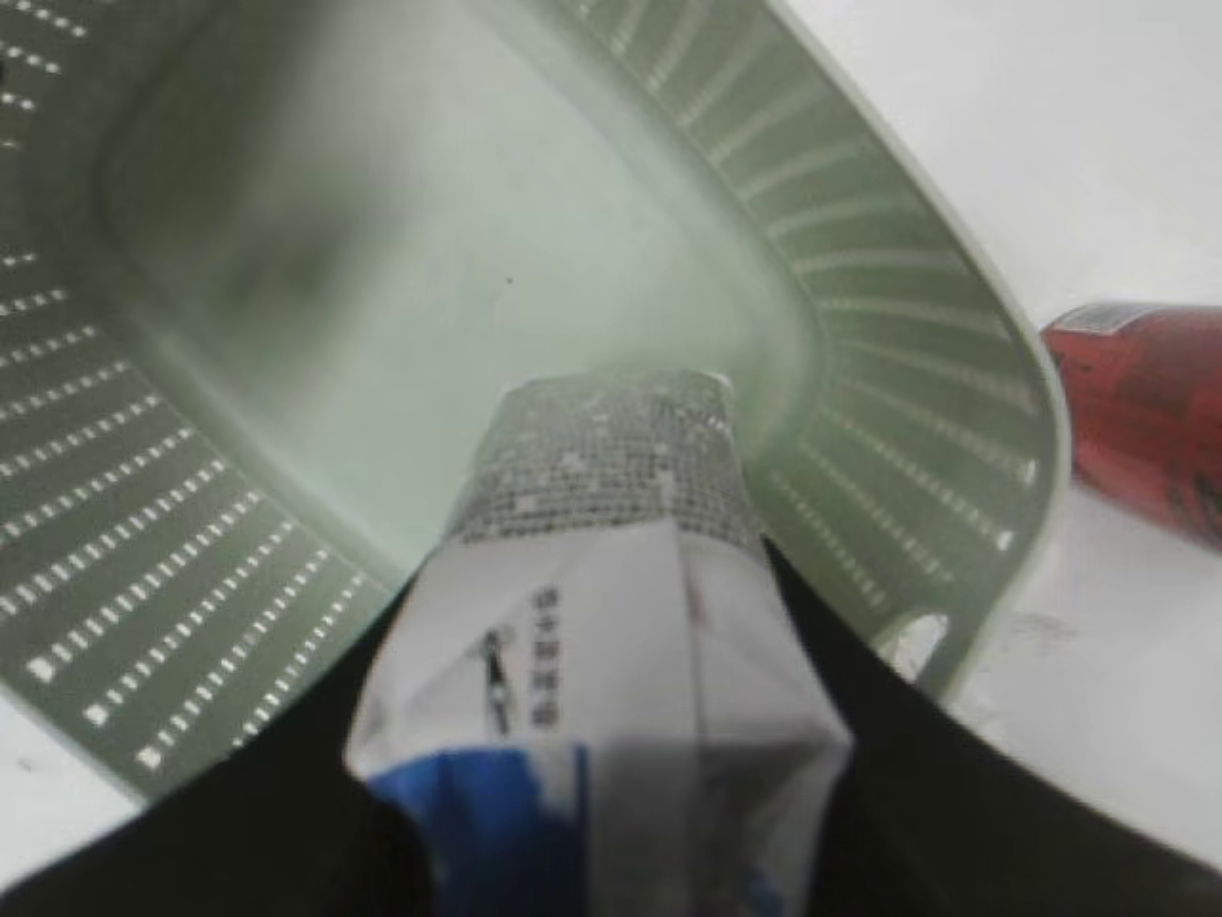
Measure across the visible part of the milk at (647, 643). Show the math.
Real size: about 3.5 cm
Opposite edges: (384, 643), (800, 643)
Size in the image = 800 - 384 = 416 px
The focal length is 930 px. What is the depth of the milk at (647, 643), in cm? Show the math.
Depth = focal length * real size / size in the image = 930 * 3.5 / 416 = 7.8 cm
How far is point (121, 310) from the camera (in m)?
0.274
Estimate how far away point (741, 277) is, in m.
0.273
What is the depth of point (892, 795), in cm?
6.9
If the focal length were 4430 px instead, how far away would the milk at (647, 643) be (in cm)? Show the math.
Depth = focal length * real size / size in the image = 4430 * 3.5 / 416 = 37.3 cm
